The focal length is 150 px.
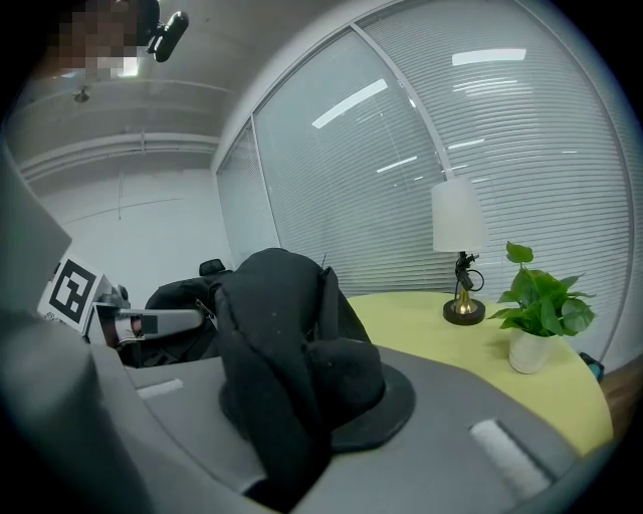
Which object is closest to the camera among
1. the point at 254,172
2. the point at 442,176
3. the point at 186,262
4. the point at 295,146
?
the point at 442,176

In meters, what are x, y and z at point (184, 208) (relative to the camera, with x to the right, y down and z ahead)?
(-1.863, -0.666, 1.586)

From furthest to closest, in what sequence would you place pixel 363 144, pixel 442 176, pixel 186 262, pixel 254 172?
pixel 186 262 → pixel 254 172 → pixel 363 144 → pixel 442 176

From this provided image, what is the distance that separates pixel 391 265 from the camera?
2.249ft

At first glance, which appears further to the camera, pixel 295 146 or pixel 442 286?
pixel 295 146

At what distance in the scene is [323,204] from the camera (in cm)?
84.3

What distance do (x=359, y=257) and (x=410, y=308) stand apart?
1.185 ft

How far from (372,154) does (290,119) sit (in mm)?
688

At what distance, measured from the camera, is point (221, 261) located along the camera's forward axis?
73.60 inches

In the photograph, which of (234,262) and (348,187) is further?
(234,262)

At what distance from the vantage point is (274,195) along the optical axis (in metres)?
1.074

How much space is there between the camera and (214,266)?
175.9 centimetres

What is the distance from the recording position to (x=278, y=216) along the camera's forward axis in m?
1.095

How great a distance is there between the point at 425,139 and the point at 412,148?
7.0 cm

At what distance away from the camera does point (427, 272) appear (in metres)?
0.588

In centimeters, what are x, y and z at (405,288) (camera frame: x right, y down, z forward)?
(39.8, 14.9, 66.2)

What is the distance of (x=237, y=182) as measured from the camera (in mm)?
1408

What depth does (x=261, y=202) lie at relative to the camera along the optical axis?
1.201 metres

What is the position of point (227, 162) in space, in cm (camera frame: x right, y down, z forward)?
(-115.5, -116.9, 150.3)

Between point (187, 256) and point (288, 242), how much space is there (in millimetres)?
1581

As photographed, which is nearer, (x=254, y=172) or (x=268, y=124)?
(x=268, y=124)

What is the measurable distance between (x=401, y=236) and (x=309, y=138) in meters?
0.782

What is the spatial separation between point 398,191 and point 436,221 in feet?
1.016
